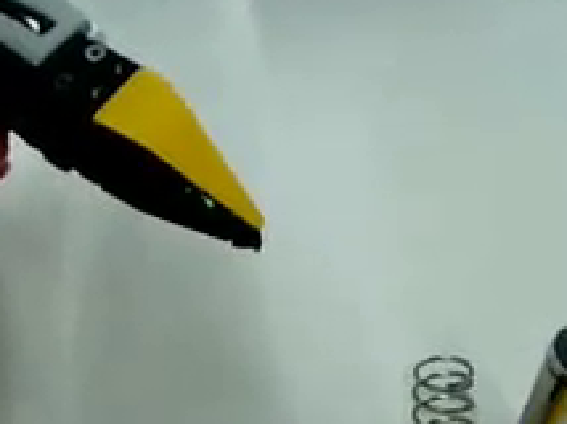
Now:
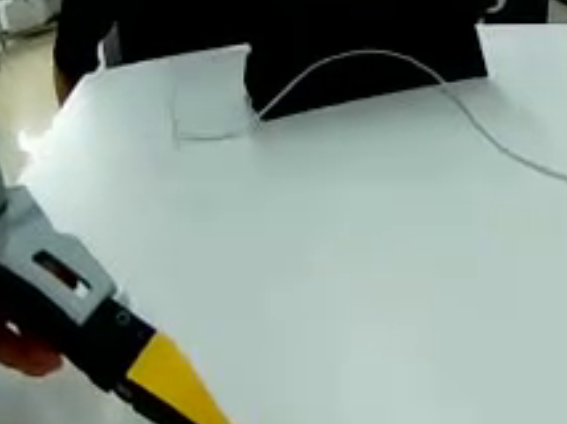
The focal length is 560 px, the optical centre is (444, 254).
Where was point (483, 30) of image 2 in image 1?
out of view
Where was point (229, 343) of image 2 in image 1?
[225, 153]
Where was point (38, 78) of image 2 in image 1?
hidden
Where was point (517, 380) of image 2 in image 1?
out of view
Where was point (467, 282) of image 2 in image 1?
[508, 85]
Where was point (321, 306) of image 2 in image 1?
[338, 108]
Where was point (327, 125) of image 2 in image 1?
out of view
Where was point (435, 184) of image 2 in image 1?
[458, 2]
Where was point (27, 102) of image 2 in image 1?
hidden
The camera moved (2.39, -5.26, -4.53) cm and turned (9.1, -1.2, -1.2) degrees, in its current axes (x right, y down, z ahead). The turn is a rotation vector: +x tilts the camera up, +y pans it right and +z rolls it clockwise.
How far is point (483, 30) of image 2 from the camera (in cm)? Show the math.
In image 1: out of view, so can't triangulate
Depth by eye ≈ 66.1 cm
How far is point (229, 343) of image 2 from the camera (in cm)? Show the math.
In image 1: (225, 153)
Lens distortion: too large to triangulate
Depth by eye ≈ 26.0 cm
